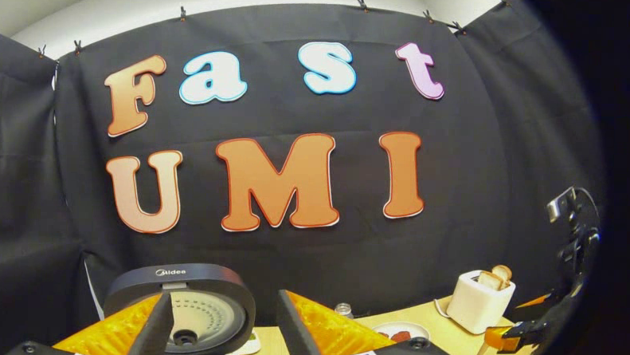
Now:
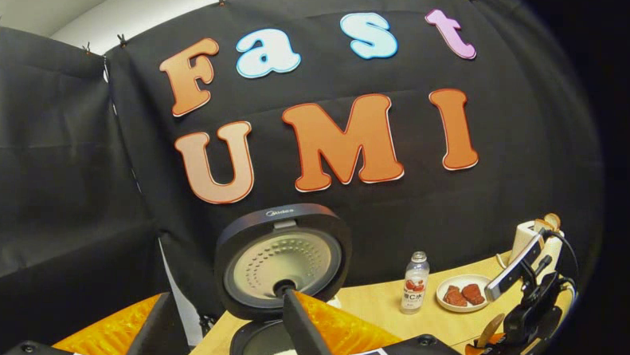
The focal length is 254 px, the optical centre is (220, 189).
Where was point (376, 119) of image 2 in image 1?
[316, 160]
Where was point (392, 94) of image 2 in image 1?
[338, 134]
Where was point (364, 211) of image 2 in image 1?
[292, 256]
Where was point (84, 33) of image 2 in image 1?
[44, 35]
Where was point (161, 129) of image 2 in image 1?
[96, 147]
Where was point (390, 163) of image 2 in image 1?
[325, 208]
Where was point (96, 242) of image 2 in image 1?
[18, 259]
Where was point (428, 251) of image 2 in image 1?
[353, 302]
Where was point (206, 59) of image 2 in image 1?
[151, 78]
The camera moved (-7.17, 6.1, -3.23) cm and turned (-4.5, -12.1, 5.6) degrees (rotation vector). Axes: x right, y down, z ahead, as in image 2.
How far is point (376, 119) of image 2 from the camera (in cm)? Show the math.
In image 1: (316, 160)
Lens distortion: too large to triangulate
Depth by eye ≈ 65.0 cm
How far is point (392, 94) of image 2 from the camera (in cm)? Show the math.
In image 1: (338, 134)
Lens distortion: too large to triangulate
Depth by eye ≈ 61.6 cm
